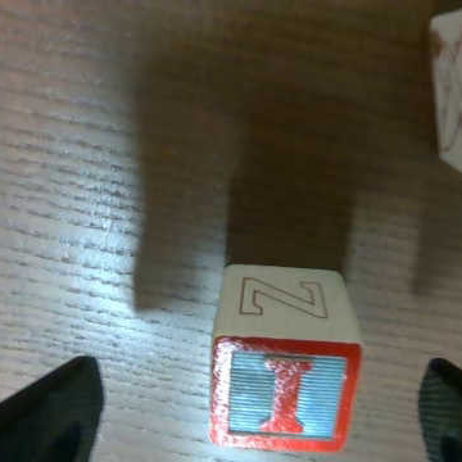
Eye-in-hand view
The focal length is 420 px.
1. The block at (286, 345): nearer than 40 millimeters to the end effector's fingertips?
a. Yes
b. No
a.
